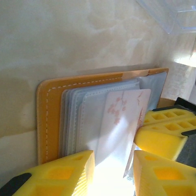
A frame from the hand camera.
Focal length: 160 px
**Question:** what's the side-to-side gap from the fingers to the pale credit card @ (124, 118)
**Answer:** Right 0.008 m

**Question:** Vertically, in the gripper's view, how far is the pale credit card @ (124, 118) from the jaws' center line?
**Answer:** Up 0.011 m

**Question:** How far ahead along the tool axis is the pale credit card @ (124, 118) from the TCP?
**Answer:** 0.025 m

